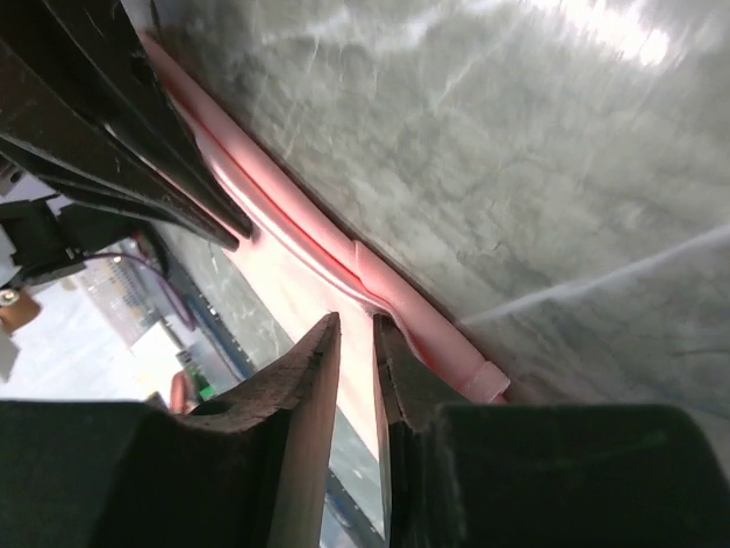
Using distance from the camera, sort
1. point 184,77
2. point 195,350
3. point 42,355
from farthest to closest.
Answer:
1. point 42,355
2. point 195,350
3. point 184,77

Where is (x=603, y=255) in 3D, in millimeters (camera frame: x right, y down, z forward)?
(42, -3, 80)

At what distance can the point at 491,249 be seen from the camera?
4.00 inches

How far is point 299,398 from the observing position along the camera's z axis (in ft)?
0.266

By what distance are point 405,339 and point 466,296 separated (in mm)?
24

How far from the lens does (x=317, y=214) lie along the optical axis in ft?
0.504

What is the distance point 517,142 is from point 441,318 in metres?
0.059

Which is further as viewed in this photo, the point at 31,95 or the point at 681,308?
the point at 31,95

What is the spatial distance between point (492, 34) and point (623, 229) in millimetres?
39

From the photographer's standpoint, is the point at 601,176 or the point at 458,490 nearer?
the point at 458,490

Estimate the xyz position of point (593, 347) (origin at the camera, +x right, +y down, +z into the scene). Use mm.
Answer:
(46, 15, 92)

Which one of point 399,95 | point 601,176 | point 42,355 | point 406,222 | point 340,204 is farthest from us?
point 42,355

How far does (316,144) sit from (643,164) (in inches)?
3.67

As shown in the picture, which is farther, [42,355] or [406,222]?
[42,355]

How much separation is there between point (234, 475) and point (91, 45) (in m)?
0.139

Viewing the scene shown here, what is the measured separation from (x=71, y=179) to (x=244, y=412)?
0.146 meters

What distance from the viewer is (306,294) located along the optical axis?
0.191 metres

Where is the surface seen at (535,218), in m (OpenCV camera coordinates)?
(0.033, -0.011, 0.087)

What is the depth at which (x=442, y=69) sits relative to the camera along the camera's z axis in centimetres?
8.7

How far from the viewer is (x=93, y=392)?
253.9 cm

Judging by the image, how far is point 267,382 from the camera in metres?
0.091

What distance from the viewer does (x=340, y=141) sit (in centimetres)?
12.7

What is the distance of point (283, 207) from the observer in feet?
0.531
